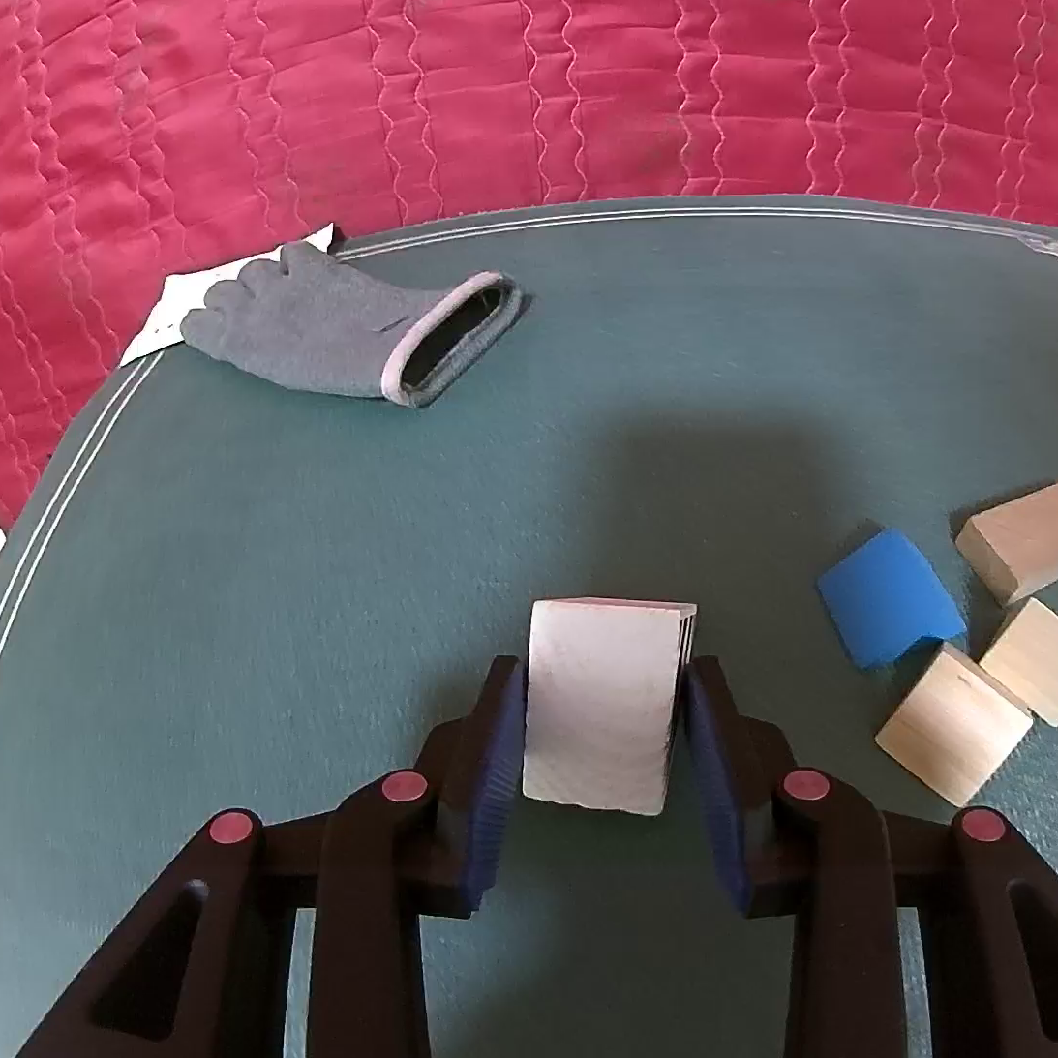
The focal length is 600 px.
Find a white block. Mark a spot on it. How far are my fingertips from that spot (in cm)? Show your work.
Where the fingertips would meet: at (610, 670), depth: about 13.1 cm
White block: at (604, 664), depth: about 11.3 cm
Forward = object depth - fingertip depth = 11.3 - 13.1 = -1.8 cm
Right of the fingertips: about -0.1 cm
Down from the fingertips: about -0.6 cm
Straight-line distance = sqrt(forward^2 + right^2 + down^2) = sqrt((-1.8)^2 + (-0.1)^2 + (-0.6)^2) = 1.9 cm
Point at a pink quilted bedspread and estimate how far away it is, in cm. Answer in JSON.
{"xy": [297, 96], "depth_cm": 28.4}
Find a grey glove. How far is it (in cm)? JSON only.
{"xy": [308, 323], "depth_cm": 24.0}
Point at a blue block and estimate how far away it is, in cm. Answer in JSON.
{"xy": [889, 603], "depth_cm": 14.1}
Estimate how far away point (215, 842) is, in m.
0.061
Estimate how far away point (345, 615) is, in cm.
15.7
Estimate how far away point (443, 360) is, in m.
0.228
